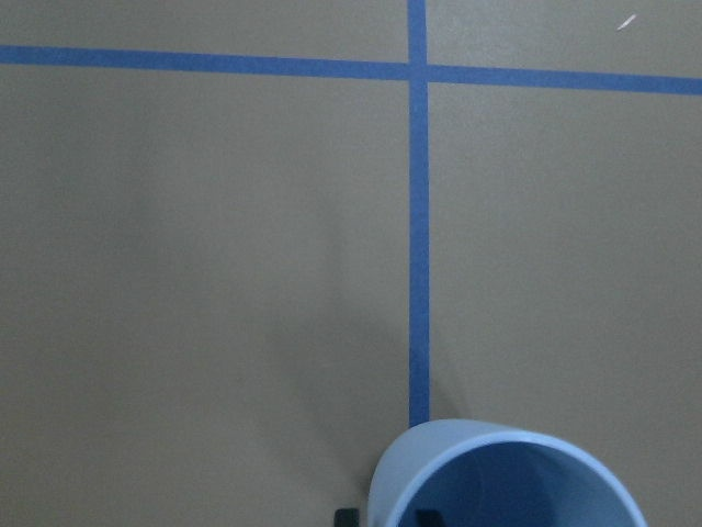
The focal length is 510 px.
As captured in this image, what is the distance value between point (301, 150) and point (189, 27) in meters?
0.089

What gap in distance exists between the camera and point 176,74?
264mm

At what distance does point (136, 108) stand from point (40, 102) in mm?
48

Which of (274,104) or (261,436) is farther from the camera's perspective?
(274,104)

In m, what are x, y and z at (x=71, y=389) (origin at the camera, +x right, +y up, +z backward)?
(-0.130, -0.057, -0.238)

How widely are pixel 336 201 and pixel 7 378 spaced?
0.176m

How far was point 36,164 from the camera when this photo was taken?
0.252 metres

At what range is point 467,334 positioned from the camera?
255mm

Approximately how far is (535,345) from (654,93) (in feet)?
0.513

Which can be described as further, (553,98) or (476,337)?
(553,98)

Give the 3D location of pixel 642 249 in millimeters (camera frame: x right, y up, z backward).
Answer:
(153, 9, -267)

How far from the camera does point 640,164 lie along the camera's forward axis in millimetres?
274

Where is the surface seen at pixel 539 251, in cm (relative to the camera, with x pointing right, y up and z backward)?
(9.7, 0.8, -26.3)

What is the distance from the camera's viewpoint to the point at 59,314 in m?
0.242

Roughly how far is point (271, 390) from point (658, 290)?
20.5cm

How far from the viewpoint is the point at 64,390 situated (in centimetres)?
23.7

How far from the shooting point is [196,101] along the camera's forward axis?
262mm

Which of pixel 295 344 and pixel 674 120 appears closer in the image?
pixel 295 344

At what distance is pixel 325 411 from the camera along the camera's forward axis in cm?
24.4

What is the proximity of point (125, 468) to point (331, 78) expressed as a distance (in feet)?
0.710

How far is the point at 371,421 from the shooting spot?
0.245 metres
